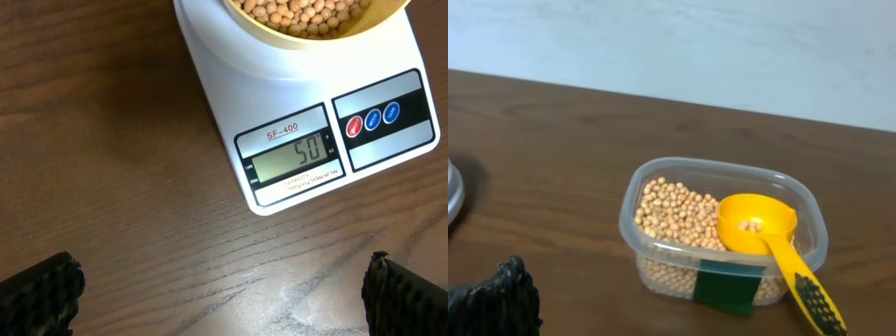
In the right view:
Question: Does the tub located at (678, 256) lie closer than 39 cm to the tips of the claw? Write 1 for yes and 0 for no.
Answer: 1

